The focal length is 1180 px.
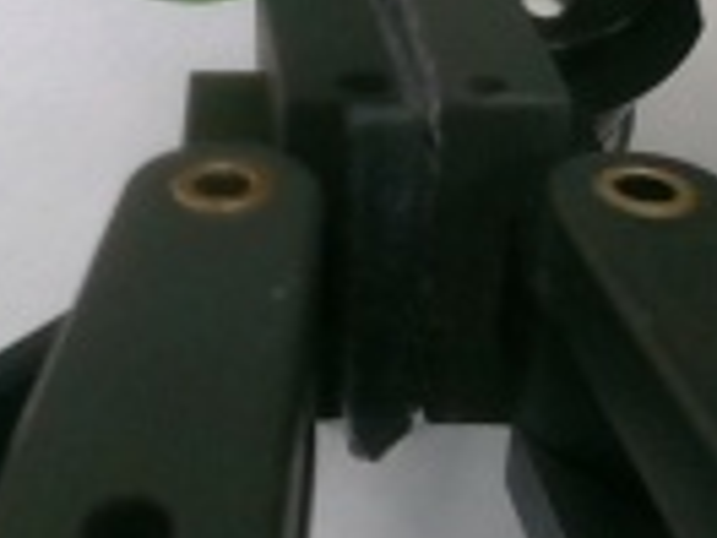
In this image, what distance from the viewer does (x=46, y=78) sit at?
0.221m

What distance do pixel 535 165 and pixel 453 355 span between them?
16 millimetres

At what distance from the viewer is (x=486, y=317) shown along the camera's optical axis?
0.089m

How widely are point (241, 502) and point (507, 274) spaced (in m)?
0.038

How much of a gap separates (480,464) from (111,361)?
0.477ft

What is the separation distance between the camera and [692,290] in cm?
6.9

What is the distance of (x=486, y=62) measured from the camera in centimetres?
8.6

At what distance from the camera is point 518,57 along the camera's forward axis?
0.087 metres

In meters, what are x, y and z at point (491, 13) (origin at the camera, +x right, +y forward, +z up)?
(0.010, 0.092, 0.020)

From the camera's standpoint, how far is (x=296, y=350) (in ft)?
0.210

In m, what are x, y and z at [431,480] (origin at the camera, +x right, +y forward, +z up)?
(0.012, 0.199, -0.034)

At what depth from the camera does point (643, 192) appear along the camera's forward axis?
0.259 ft

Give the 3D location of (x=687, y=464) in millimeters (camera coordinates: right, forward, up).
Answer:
(16, 61, -10)

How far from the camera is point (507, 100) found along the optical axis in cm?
8.2

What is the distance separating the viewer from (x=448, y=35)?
0.088 meters
